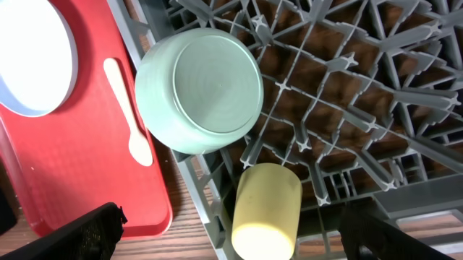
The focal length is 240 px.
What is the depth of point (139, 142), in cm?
32.9
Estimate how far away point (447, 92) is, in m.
0.179
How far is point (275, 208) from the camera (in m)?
0.214
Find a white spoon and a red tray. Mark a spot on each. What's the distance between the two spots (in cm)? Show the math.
White spoon: at (139, 145), depth ~ 33.0 cm
Red tray: at (74, 170), depth ~ 38.3 cm
Gap across the image ~ 13.5 cm
Depth gap = 38.3 - 33.0 = 5.3 cm
Straight-line distance = sqrt(gap across the image**2 + depth gap**2) = sqrt(13.5**2 + 5.3**2) = 14.5 cm
